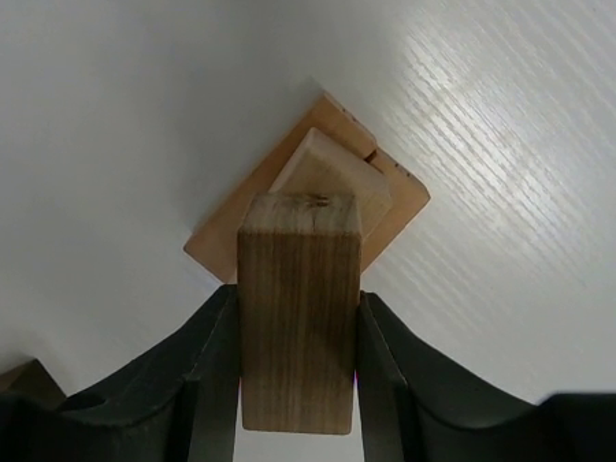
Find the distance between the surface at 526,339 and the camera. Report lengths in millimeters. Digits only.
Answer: 212
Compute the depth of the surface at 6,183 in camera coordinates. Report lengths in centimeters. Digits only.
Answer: 20.2
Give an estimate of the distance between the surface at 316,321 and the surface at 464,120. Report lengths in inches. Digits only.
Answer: 3.7
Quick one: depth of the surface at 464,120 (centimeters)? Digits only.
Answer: 18.3
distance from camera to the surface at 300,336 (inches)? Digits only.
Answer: 5.2
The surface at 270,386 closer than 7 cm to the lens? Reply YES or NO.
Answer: NO
